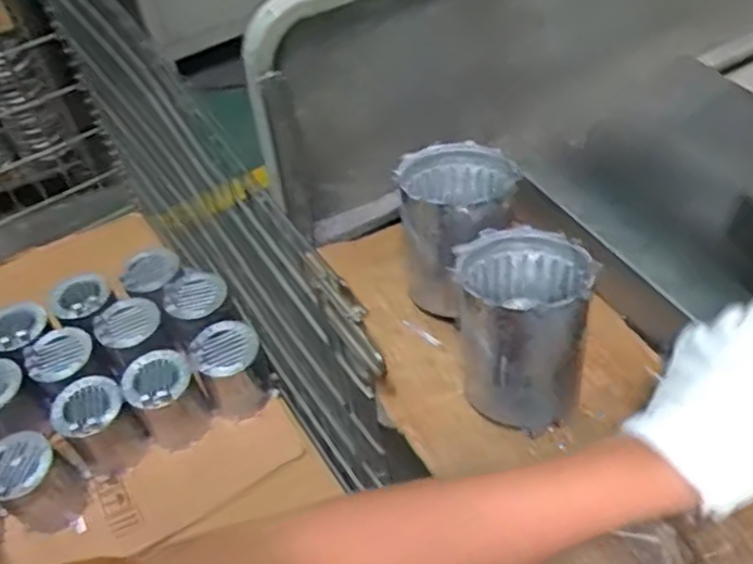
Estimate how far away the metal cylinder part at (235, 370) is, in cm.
101.5
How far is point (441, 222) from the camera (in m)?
0.561
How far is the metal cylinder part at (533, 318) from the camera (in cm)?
53.8
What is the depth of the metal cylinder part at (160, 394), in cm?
98.7
